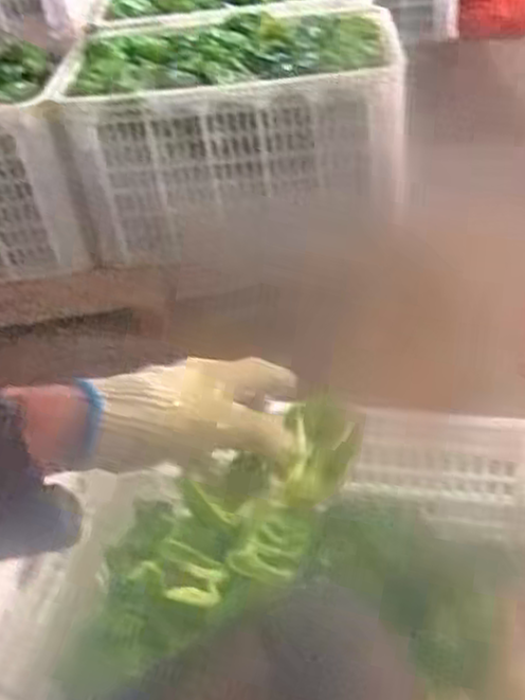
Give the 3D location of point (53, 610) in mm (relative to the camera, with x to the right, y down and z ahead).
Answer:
(-210, 262, 836)

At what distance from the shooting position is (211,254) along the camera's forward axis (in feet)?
4.25

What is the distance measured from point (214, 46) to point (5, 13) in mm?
393

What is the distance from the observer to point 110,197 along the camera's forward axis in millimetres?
1248

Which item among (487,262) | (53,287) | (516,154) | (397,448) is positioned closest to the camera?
(397,448)

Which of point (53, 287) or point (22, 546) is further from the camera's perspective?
point (53, 287)

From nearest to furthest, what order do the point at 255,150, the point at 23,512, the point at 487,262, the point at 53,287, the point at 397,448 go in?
1. the point at 23,512
2. the point at 397,448
3. the point at 255,150
4. the point at 53,287
5. the point at 487,262

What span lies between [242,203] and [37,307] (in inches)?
15.01

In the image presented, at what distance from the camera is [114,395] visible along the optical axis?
47.0 cm

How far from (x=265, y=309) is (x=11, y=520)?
89.3cm

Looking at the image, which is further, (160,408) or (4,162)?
(4,162)

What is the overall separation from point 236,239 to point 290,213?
0.10 m

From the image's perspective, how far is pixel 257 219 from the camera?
1.25 metres

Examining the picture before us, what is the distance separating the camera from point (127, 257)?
50.92 inches

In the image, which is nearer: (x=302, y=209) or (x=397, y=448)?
(x=397, y=448)

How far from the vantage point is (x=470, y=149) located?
1704 millimetres

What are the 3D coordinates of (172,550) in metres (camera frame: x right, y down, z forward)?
(-0.091, 0.202, 0.828)

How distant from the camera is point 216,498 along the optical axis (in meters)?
0.87

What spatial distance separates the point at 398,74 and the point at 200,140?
30.0 centimetres

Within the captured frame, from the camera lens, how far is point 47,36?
1.42 meters

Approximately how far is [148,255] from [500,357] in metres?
0.61

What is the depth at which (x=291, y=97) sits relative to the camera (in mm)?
1131

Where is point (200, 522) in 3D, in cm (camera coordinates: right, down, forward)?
(-6.5, 18.1, 86.1)
